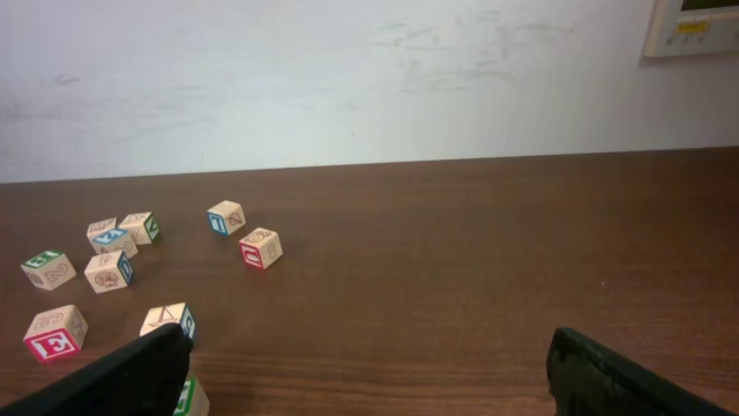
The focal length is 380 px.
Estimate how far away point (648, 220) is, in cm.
42.6
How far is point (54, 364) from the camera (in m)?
0.32
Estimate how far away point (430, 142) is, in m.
0.61
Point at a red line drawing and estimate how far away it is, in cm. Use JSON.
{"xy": [52, 275], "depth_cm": 40.3}
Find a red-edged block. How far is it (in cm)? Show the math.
Location: (58, 329)
Edges: (49, 311), (62, 356)
Apparent size = sqrt((62 - 49)**2 + (356 - 311)**2) = 47 px
True size ~ 4.0 cm
Depth = focal length * true size / apparent size = 380 * 4.0 / 47 = 32.3 cm
